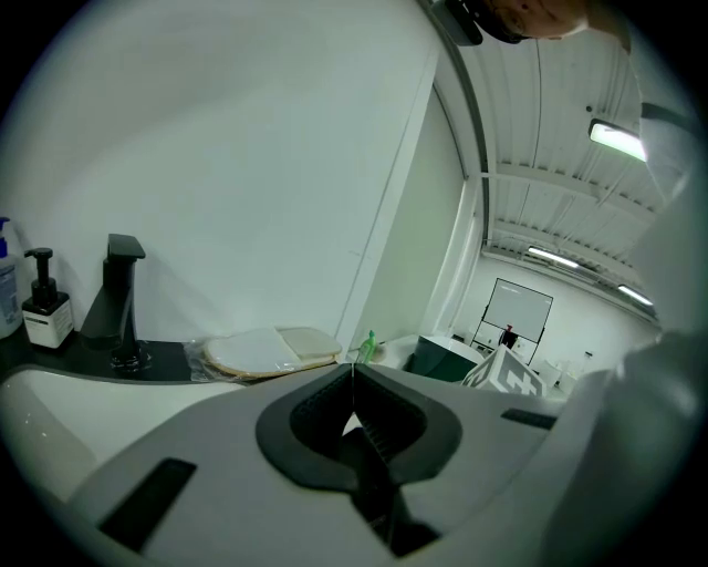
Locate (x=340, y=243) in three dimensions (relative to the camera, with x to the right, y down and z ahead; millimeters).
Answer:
(-36, -106, 436)

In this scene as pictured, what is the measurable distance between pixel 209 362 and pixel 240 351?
60mm

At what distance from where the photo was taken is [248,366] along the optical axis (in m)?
0.25

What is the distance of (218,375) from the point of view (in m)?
0.21

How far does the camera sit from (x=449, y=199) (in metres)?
1.42

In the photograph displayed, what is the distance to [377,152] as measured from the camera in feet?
1.37

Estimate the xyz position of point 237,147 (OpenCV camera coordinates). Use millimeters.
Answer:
(-197, -229, 202)

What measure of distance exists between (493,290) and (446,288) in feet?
6.10

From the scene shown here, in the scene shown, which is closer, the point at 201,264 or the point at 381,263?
the point at 201,264

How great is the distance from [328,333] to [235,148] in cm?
51.5

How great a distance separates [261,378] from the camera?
0.24m

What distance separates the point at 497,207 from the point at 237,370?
393.6cm

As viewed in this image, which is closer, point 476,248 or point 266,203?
point 266,203

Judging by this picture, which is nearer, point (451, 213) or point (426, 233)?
point (426, 233)

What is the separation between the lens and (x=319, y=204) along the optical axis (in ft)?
1.16

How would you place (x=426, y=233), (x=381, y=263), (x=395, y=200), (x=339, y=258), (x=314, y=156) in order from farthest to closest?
(x=426, y=233)
(x=381, y=263)
(x=395, y=200)
(x=339, y=258)
(x=314, y=156)

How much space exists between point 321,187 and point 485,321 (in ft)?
11.70

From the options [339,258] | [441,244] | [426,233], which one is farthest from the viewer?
[441,244]

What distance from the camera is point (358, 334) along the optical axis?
972 millimetres

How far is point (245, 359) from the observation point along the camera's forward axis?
0.26 metres

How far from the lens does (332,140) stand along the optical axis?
1.033ft

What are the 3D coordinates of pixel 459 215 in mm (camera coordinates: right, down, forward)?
(1258, -803, 1714)

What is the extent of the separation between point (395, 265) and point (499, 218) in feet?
11.34
